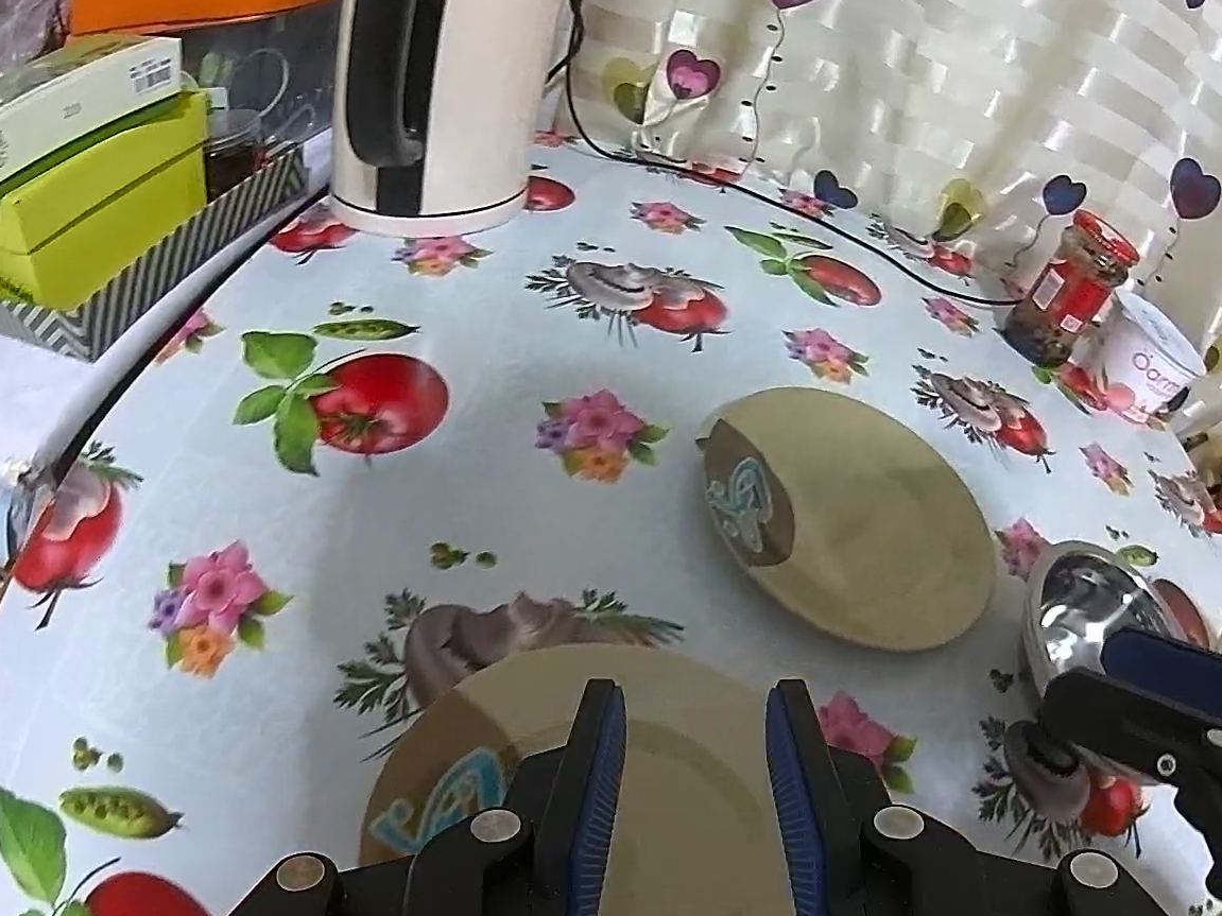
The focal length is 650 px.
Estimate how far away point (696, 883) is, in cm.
18.7
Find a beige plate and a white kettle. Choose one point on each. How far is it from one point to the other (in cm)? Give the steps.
Beige plate: pixel (833, 505), depth: about 30.1 cm
White kettle: pixel (450, 2), depth: about 24.4 cm
Offset in the image plane: about 33.3 cm
Depth offset = 30.1 - 24.4 = 5.7 cm
Distance = sqrt(offset in the image plane^2 + depth offset^2) = sqrt(33.3^2 + 5.7^2) = 33.8 cm
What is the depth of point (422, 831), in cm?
15.3
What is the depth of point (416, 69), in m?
0.269
